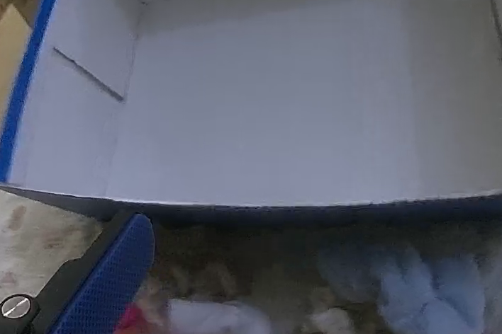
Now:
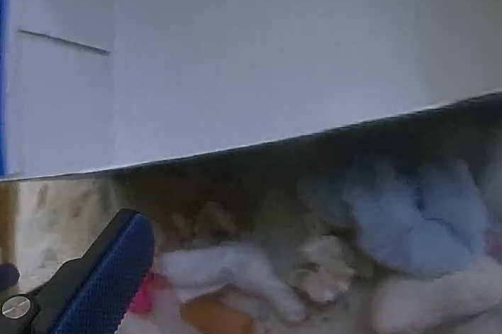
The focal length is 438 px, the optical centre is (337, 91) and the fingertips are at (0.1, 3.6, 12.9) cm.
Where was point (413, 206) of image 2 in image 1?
[429, 286]
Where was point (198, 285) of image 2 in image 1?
out of view
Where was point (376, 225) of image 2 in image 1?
[399, 297]
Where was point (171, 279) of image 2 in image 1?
[170, 326]
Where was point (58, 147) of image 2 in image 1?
[61, 172]
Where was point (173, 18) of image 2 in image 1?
[199, 84]
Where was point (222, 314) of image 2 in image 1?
out of view
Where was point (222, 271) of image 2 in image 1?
[223, 327]
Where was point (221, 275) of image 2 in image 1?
[220, 331]
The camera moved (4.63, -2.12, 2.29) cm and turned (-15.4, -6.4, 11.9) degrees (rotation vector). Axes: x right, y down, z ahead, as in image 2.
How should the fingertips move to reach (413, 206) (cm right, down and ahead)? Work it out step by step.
Same point in image 1: (429, 286)
Lens distortion: too large to triangulate
Depth ≈ 17.2 cm
Right of the camera ≈ 3.1 cm
Down from the camera ≈ 4.7 cm
From the fingertips = (right, down, depth) - fingertips = (3.1, 4.7, 17.2) - (0.1, 3.6, 12.9) = (3.0, 1.1, 4.3) cm
Is that point where the fingertips would close? no
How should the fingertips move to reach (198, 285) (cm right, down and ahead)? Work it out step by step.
Same point in image 1: out of view, so can't triangulate
Depth ≈ 21.1 cm
Right of the camera ≈ -7.5 cm
Down from the camera ≈ 10.5 cm
From the fingertips = (right, down, depth) - fingertips = (-7.5, 10.5, 21.1) - (0.1, 3.6, 12.9) = (-7.6, 6.9, 8.2) cm
Is that point where the fingertips would close? no
